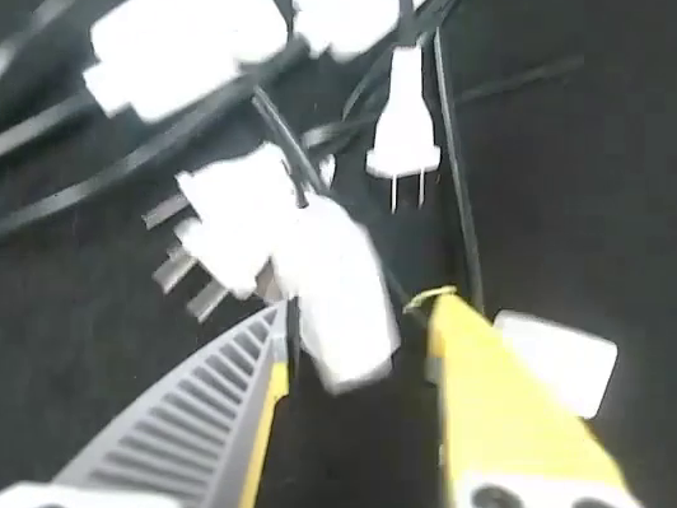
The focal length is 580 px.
Q: Is the surface at (610, 301) more in the foreground than the smaller two-prong plug at (404, 134)? Reply YES or NO.
A: NO
